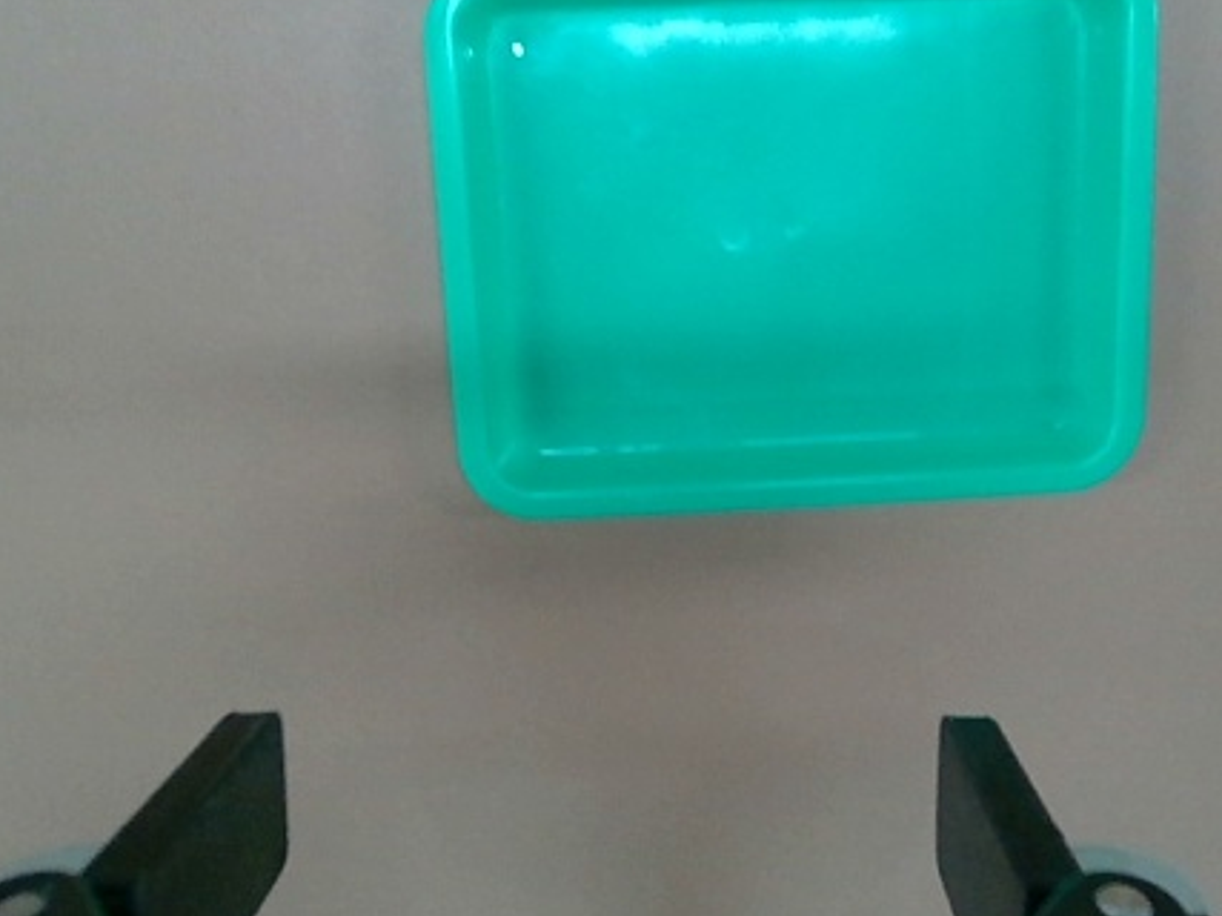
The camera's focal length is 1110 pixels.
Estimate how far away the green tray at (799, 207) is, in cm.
51.4
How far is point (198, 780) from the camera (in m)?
0.129
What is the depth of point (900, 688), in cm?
58.7
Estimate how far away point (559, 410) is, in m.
0.552
